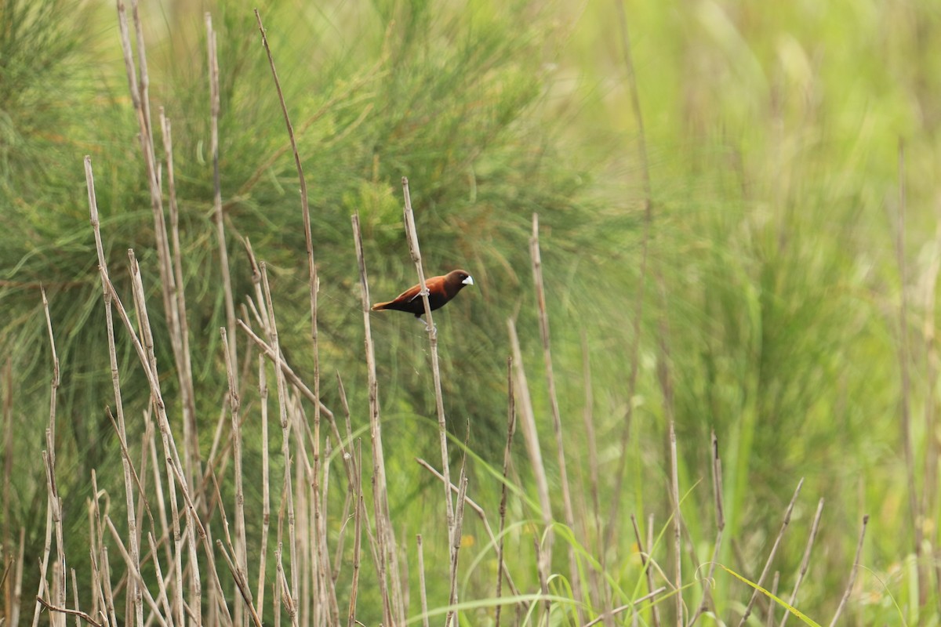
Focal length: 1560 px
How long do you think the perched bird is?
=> 0.1 m
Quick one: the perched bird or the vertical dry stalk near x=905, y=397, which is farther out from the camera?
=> The vertical dry stalk
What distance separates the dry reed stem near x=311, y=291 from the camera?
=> 1.6 m
